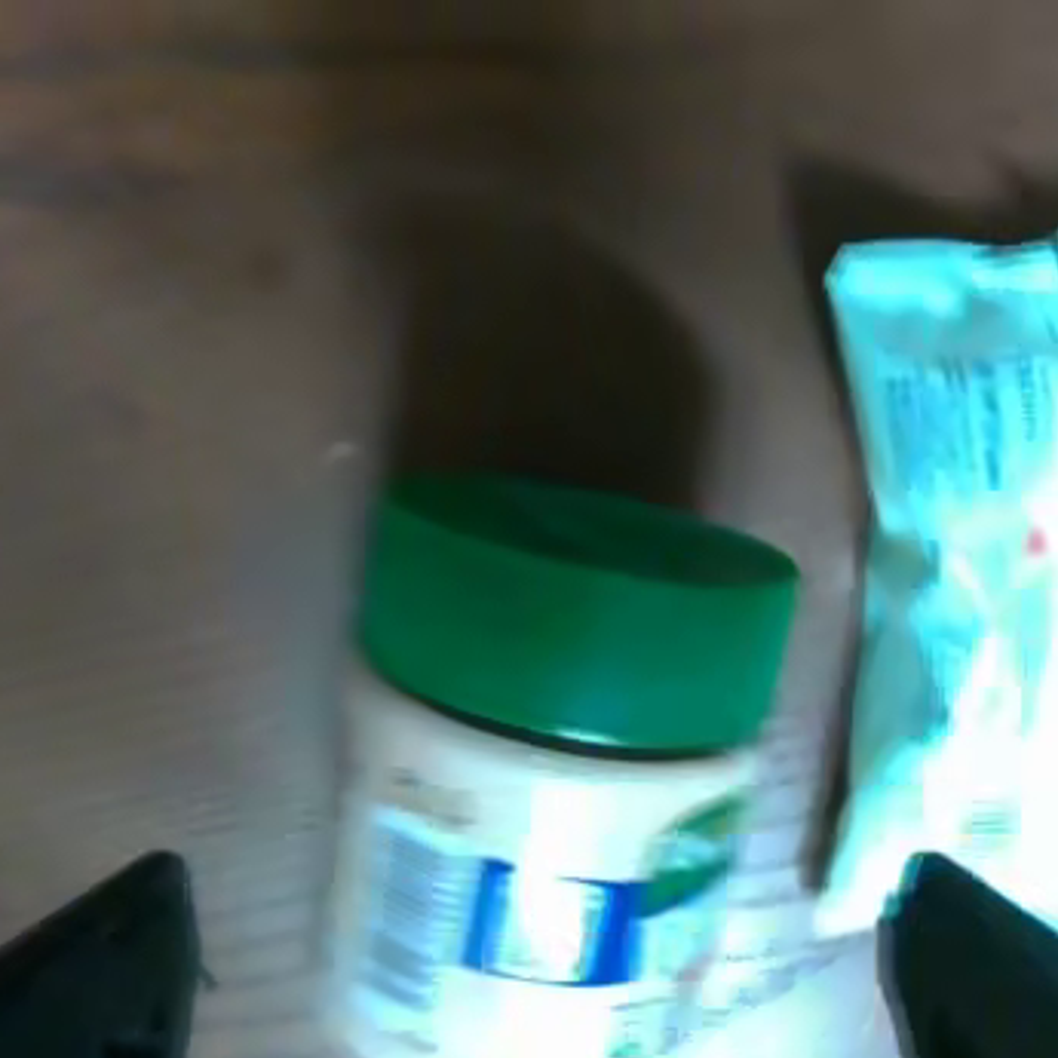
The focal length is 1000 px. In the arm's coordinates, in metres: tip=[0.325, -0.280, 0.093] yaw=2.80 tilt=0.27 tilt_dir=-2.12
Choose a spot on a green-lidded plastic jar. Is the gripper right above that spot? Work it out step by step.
Green-lidded plastic jar: at (575, 614)
Going straight down, the gripper lands at: (515, 759)
Offset right in the picture ≈ 0.007 m
Offset up in the picture ≈ 0.019 m
Picture right, in the arm's axes = (cos(yaw), sin(yaw)) = (cos(2.80), sin(2.80)) = (-0.942, 0.335)
Picture up, in the arm's axes = (-sin(yaw), cos(yaw)) = (-0.335, -0.942)
Move = offset right · picture right + offset up · picture up = 0.007 · (-0.942, 0.335) + 0.019 · (-0.335, -0.942) = (-0.013, -0.016) m
Target = tip + move = (0.325, -0.280) + (-0.013, -0.016) = (0.312, -0.296) m
Distance to move = √((-0.013)² + (-0.016)²) = 0.021 m
Lined up (within 0.02 m)? 0.021 ≥ 0.02, so no
